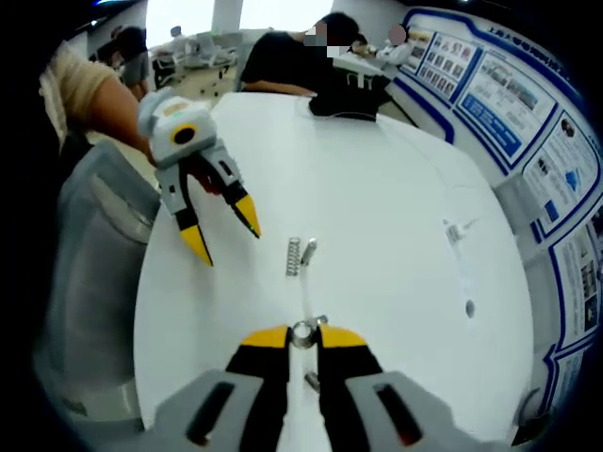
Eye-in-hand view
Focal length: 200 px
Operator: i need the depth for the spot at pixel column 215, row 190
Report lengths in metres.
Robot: approx. 0.242 metres
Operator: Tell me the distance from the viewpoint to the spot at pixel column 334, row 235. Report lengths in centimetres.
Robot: approx. 30.6 centimetres
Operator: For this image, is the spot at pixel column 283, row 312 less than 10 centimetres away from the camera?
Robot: no
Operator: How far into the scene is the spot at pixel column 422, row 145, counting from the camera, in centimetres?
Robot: approx. 56.8 centimetres
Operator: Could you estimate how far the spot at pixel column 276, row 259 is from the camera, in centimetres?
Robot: approx. 27.0 centimetres
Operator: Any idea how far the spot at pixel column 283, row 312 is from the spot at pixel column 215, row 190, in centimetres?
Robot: approx. 18.2 centimetres
